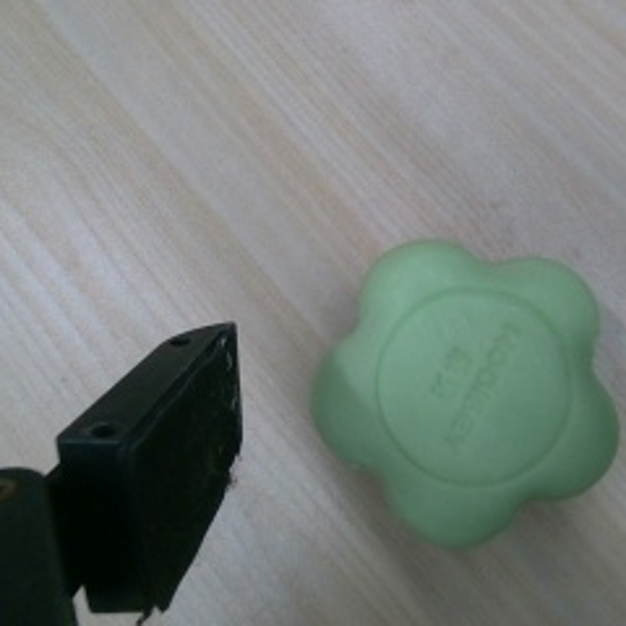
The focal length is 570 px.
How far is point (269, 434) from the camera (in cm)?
14.7
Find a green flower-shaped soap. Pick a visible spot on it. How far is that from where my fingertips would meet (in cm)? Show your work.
Where the fingertips would meet: at (440, 345), depth ~ 11.2 cm
Green flower-shaped soap: at (462, 402), depth ~ 11.2 cm
Ahead = object depth - fingertip depth = 11.2 - 11.2 = 0.0 cm
Right of the fingertips ~ 0.4 cm
Down from the fingertips ~ 1.1 cm
Distance = sqrt(ahead**2 + right**2 + down**2) = sqrt(0.0**2 + 0.4**2 + 1.1**2) = 1.2 cm
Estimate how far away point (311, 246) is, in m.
0.15
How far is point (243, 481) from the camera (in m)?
0.15
